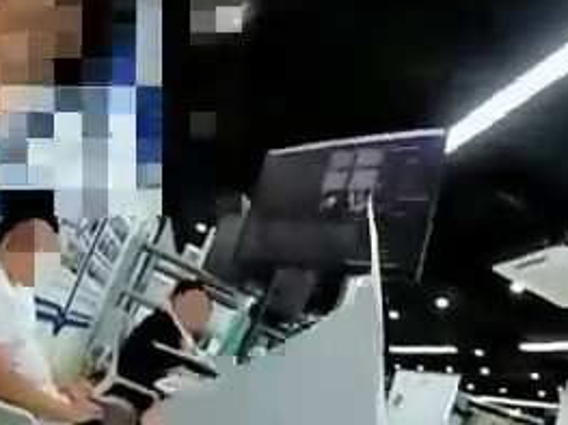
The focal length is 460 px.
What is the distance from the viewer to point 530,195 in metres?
3.08

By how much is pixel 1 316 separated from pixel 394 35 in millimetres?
2458

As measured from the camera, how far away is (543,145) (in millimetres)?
2630

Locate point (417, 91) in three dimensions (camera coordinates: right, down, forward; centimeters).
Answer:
(84.6, -82.6, 286.7)

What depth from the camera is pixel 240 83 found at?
3624 mm

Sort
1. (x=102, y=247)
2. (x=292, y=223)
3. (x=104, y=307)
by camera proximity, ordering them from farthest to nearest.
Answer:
(x=104, y=307)
(x=102, y=247)
(x=292, y=223)

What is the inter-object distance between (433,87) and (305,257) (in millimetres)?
2103

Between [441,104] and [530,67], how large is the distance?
3.518 feet

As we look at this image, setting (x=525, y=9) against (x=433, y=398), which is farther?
(x=433, y=398)

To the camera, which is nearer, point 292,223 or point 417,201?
point 417,201

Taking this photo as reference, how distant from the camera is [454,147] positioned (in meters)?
2.54

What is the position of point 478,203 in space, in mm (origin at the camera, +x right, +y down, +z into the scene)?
(1578, -104, 3505)

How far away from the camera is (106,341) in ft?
14.70

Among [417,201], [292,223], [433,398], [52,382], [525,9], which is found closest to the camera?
[417,201]

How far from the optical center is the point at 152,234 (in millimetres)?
5624

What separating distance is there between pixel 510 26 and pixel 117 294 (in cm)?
462.9

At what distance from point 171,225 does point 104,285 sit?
2472mm

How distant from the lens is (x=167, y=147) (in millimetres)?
4491

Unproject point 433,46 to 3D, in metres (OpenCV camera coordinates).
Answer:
(0.828, -1.024, 2.499)

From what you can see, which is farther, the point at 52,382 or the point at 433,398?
the point at 433,398

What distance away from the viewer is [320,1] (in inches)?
102.54

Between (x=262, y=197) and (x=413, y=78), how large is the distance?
188.3cm

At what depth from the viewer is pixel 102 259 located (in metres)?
3.97
